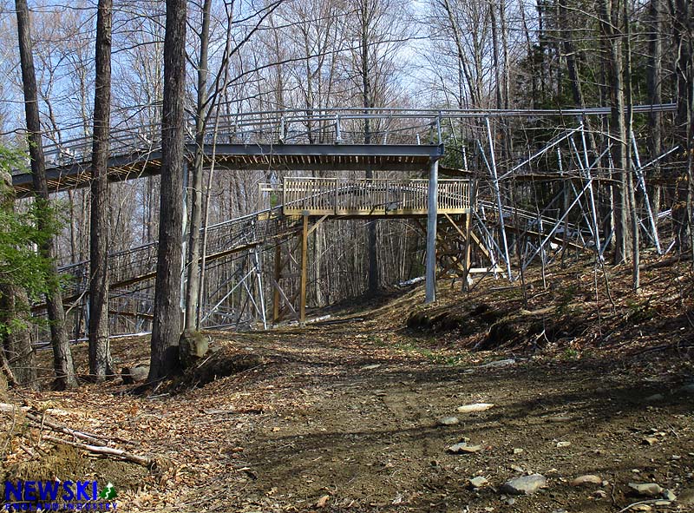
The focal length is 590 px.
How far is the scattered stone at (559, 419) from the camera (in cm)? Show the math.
Edge pixels: (546, 419), (572, 417)
Real size ~ 21.8 cm
Size in the image = sqrt((572 - 546)**2 + (419 - 417)**2) = 26 px
Depth = focal length * real size / size in the image = 590 * 21.8 / 26 = 494.7 cm
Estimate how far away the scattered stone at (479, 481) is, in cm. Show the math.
Edge pixels: (469, 484), (487, 479)
Real size ~ 12.6 cm
Size in the image = sqrt((487 - 469)**2 + (484 - 479)**2) = 19 px
Depth = focal length * real size / size in the image = 590 * 12.6 / 19 = 391.3 cm
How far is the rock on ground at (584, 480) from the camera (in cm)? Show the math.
Edge pixels: (570, 482), (602, 481)
Real size ~ 19.9 cm
Size in the image = sqrt((602 - 570)**2 + (482 - 481)**2) = 32 px
Depth = focal length * real size / size in the image = 590 * 19.9 / 32 = 366.9 cm
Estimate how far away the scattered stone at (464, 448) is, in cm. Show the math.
Edge pixels: (447, 447), (482, 447)
Real size ~ 26.8 cm
Size in the image = 482 - 447 = 35 px
Depth = focal length * real size / size in the image = 590 * 26.8 / 35 = 451.8 cm
